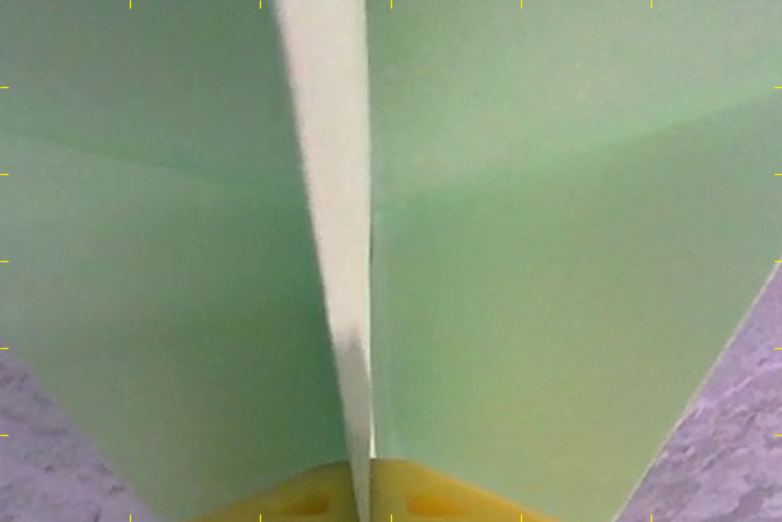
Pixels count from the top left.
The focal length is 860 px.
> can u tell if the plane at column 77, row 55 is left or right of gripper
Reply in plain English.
Looks like left.
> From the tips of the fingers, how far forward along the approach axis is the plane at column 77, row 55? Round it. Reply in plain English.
It's 2 cm.
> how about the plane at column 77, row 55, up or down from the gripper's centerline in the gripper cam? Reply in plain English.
Up, toward the plane at column 77, row 55.
